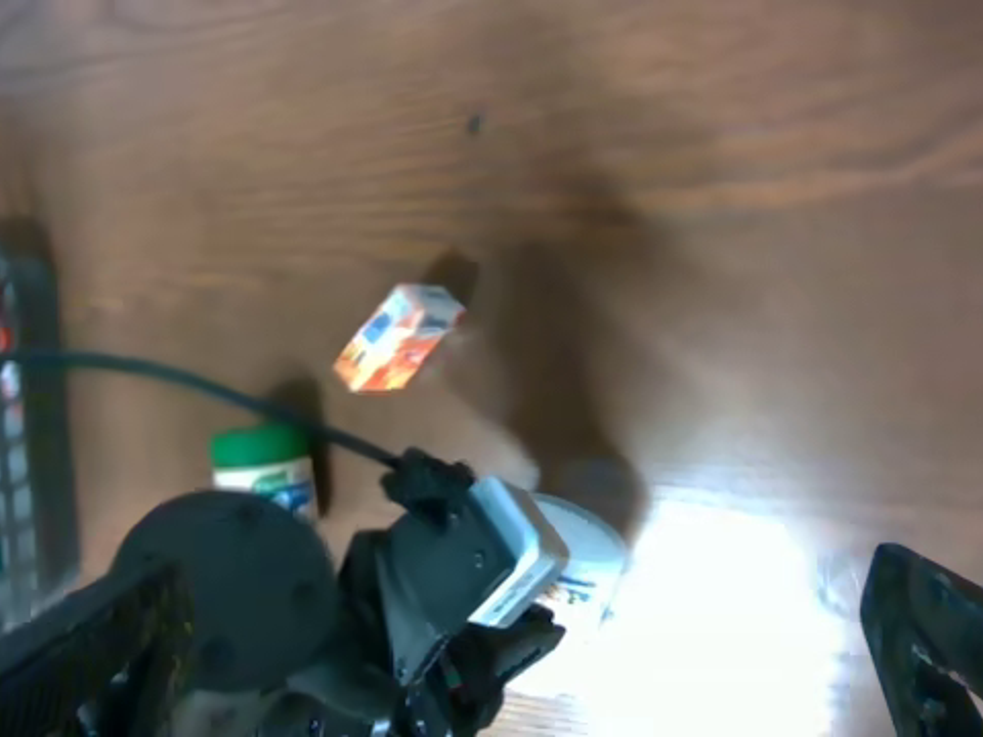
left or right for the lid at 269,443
Left.
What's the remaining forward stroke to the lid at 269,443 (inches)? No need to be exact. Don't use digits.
Thirteen inches.
